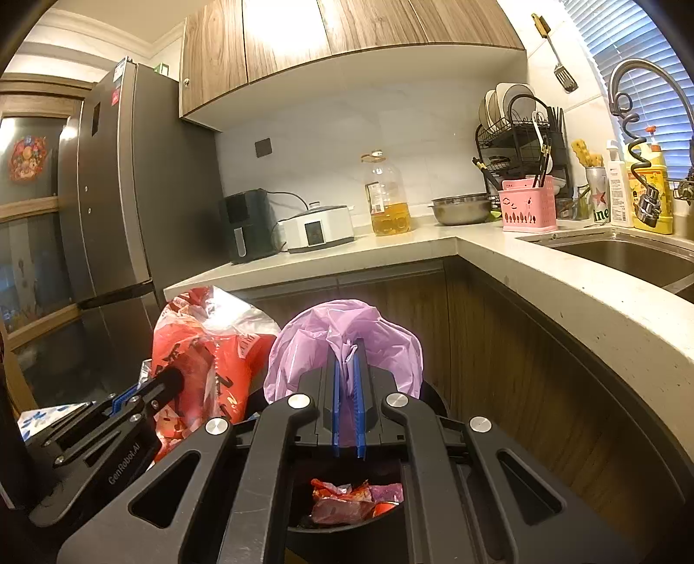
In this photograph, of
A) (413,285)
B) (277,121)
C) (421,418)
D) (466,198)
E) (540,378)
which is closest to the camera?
(421,418)

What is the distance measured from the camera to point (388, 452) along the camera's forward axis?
6.5 cm

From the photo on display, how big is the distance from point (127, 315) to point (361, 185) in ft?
3.750

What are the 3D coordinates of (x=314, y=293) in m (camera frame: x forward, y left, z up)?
(0.761, 0.089, -0.028)

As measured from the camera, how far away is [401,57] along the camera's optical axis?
30.56 inches

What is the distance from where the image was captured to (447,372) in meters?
0.766

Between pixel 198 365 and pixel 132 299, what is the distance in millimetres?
879

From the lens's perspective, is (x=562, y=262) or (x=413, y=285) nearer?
(x=562, y=262)

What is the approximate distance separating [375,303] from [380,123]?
893 mm

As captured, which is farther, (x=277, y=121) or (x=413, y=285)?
(x=277, y=121)

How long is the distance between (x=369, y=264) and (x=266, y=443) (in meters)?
0.652

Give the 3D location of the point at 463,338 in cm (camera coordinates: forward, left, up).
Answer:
(70.3, -33.6, -15.5)

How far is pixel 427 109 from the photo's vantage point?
104.8cm

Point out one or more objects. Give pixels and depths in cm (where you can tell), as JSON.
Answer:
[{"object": "purple bag", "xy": [347, 330], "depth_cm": 12.5}, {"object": "bin", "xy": [347, 527]}]

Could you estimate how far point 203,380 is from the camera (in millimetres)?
136

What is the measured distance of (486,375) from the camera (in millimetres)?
565

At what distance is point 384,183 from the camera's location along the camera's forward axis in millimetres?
968

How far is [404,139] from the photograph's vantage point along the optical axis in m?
1.108
